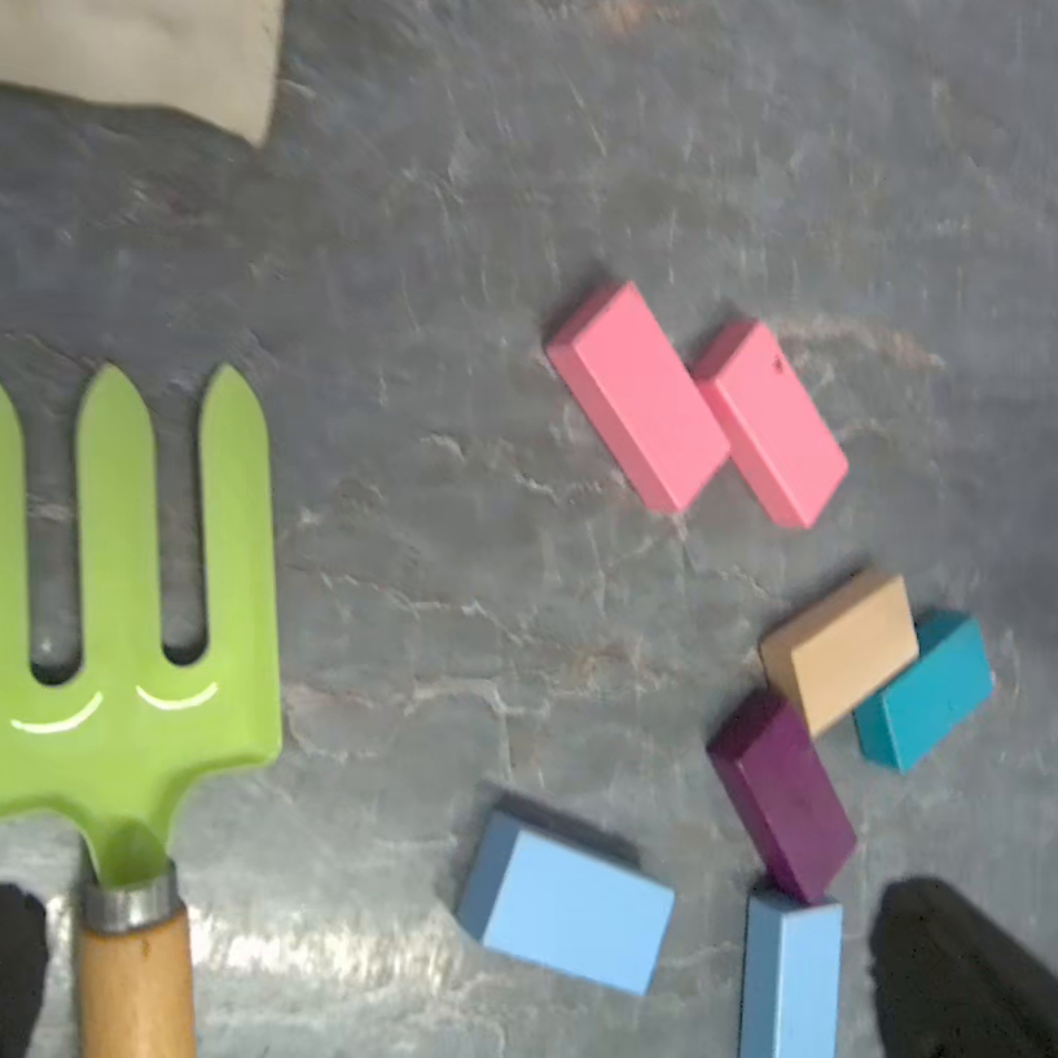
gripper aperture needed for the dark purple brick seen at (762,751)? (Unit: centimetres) 3.3
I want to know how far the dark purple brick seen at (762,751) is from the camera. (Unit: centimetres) 27.5
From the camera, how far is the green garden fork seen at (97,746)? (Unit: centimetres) 18.9
